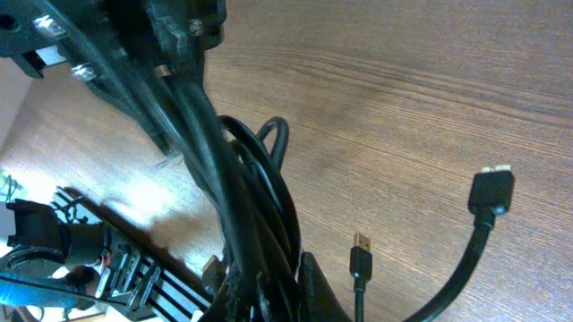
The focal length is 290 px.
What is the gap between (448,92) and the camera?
0.319 meters

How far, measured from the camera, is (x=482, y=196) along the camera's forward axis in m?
0.123

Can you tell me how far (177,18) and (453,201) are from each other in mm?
304

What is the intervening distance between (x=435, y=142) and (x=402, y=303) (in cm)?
17.2

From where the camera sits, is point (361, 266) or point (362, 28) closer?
point (361, 266)

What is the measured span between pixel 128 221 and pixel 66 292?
0.421 ft

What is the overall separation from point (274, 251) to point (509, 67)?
34.2 centimetres

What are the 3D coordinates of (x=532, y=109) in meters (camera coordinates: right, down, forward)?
(0.244, -0.050, 0.282)

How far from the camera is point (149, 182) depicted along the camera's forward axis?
0.493m

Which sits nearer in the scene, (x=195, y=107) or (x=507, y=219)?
(x=195, y=107)

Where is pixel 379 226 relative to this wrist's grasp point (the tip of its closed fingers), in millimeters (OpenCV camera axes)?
(105, 38, 225)

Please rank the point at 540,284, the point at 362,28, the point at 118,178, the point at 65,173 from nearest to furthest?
1. the point at 540,284
2. the point at 362,28
3. the point at 118,178
4. the point at 65,173

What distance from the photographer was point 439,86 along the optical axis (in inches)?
12.78

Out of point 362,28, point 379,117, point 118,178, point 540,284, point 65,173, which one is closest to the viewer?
point 540,284

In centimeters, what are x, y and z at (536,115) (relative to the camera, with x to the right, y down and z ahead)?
(24.6, -4.4, 28.0)

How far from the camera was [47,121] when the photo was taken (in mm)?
691

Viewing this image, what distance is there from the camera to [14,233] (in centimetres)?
33.9

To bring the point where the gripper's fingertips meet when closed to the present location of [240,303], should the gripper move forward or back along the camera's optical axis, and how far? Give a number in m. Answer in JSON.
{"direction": "back", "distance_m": 0.034}

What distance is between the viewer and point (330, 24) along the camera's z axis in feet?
1.328

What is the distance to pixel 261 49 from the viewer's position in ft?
1.474

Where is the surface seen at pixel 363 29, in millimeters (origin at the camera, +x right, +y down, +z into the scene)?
(106, -174, 381)

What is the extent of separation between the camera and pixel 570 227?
0.827 ft

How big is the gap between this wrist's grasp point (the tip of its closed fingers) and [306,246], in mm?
266

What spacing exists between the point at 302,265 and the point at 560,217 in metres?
0.298

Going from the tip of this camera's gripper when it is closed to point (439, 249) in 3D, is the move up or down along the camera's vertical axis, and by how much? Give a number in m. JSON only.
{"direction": "down", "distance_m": 0.055}

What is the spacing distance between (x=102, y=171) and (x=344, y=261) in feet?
1.587
